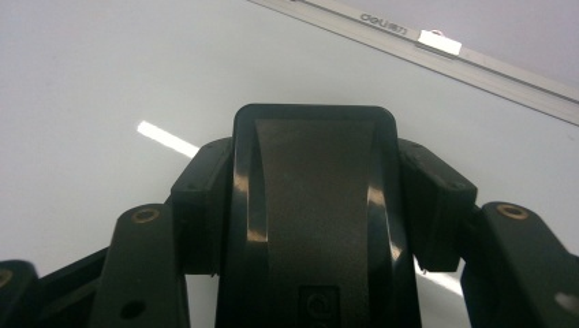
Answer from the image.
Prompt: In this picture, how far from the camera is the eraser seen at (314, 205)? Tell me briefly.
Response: The z-distance from the camera to the eraser seen at (314, 205) is 7.7 cm.

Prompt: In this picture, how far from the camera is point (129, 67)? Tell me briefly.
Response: The z-distance from the camera to point (129, 67) is 13.4 cm.

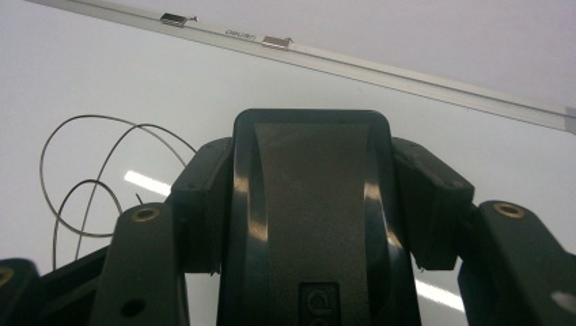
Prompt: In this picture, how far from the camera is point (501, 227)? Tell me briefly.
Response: The z-distance from the camera to point (501, 227) is 6.4 cm.

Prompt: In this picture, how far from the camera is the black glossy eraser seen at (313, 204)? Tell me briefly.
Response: The z-distance from the camera to the black glossy eraser seen at (313, 204) is 7.9 cm.

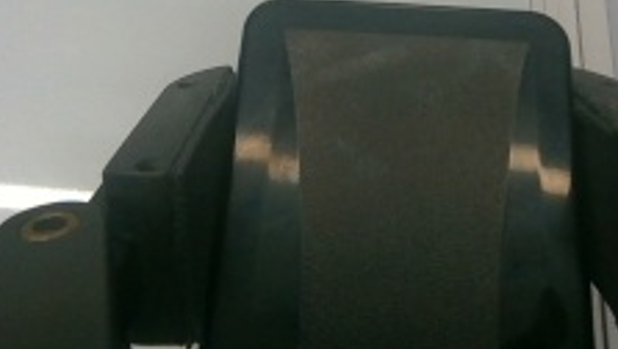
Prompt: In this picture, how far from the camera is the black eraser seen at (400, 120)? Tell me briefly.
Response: The z-distance from the camera to the black eraser seen at (400, 120) is 8.1 cm.

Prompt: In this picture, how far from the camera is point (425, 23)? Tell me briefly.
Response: The z-distance from the camera to point (425, 23) is 8.7 cm.

